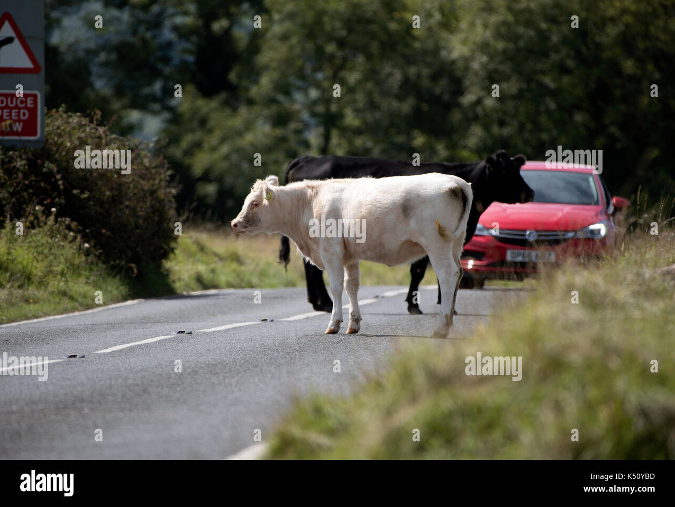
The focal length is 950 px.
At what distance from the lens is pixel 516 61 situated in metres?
40.4

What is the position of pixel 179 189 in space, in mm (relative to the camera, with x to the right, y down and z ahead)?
(-3618, -1467, 21859)

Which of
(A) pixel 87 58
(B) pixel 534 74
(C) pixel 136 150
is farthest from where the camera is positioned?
(A) pixel 87 58

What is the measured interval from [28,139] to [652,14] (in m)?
29.8

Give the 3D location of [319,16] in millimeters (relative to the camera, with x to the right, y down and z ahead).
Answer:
(-821, -10976, 44188)

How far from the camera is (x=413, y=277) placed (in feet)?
44.3

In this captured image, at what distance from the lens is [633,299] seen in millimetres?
6785

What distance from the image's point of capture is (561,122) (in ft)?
127

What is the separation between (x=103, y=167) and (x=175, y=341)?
29.0 ft

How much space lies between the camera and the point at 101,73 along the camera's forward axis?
49.4 metres

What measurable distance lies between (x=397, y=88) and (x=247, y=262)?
19.4 m

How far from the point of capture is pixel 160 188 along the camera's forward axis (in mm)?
19687

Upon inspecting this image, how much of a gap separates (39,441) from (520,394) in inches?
110

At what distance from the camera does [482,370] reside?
532 cm

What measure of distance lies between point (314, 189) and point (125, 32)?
1670 inches

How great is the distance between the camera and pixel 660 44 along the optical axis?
38.5 m

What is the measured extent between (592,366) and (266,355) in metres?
4.62

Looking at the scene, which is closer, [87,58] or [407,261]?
[407,261]

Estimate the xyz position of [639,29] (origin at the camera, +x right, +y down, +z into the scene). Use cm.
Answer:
(1235, -915, 3903)

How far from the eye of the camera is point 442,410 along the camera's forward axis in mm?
4875

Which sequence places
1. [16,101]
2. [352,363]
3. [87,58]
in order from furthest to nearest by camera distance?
[87,58], [16,101], [352,363]

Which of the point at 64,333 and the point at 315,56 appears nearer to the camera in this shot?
the point at 64,333
